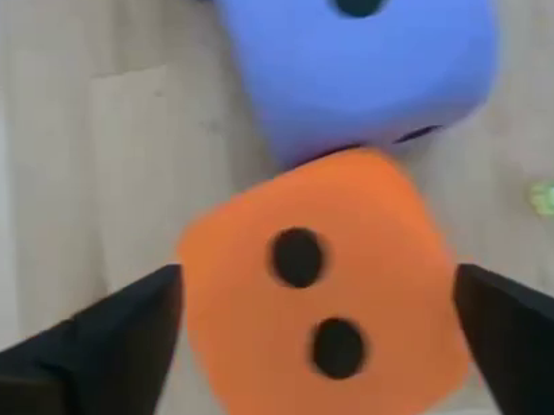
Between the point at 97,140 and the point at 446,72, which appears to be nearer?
the point at 446,72

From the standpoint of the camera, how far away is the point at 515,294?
0.09m

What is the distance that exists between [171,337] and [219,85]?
5.83 inches

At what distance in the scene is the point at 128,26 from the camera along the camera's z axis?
0.729ft

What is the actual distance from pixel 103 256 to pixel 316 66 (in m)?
0.15

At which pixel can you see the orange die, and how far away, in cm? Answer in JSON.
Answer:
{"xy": [322, 299], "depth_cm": 12.4}

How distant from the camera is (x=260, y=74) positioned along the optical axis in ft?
0.44

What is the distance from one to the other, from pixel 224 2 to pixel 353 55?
4.5 cm

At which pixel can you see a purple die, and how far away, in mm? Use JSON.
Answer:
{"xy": [361, 45], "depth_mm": 129}

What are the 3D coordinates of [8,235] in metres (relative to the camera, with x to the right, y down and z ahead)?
(-0.139, 0.014, 0.224)

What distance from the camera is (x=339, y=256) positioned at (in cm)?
12.3

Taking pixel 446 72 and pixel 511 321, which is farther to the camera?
pixel 446 72

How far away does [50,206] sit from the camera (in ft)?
0.73

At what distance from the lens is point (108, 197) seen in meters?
0.22

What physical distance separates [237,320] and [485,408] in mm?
136

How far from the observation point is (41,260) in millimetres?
221

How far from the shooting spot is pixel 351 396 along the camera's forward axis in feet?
0.40

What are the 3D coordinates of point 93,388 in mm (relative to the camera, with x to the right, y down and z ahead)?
(-28, 27, 65)
